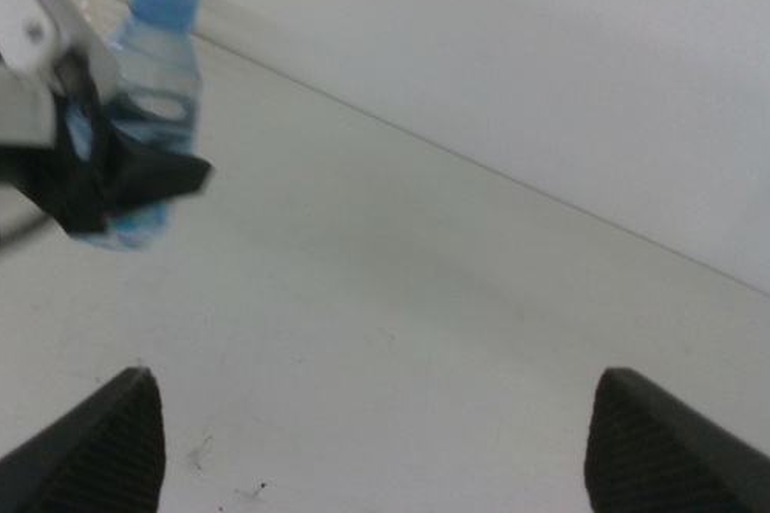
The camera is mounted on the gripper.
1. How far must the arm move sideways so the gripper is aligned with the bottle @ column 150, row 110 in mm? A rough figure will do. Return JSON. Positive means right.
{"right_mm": -102}
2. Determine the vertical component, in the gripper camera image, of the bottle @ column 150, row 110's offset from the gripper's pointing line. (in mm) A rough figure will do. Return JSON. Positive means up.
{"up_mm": 7}
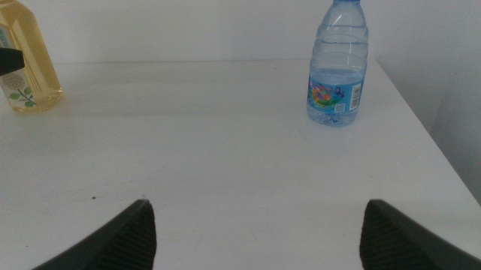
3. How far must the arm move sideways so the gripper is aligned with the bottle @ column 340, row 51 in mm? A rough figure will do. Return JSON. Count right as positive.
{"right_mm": 104}
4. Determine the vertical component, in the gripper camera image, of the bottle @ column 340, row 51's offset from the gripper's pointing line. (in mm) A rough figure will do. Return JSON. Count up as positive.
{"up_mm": 26}
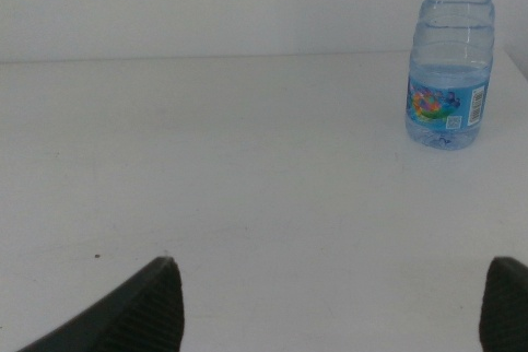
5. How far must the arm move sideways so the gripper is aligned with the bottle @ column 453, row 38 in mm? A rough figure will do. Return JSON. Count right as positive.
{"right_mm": 106}
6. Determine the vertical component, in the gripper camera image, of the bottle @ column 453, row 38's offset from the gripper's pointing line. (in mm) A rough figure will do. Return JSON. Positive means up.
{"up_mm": 27}
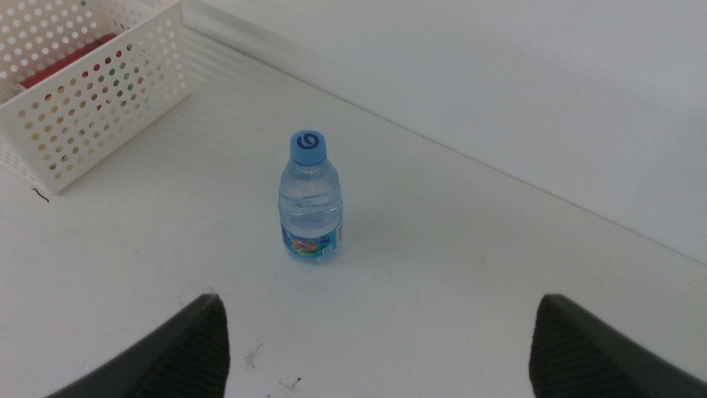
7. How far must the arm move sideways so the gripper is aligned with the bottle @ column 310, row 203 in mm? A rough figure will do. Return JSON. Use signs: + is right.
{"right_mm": -48}
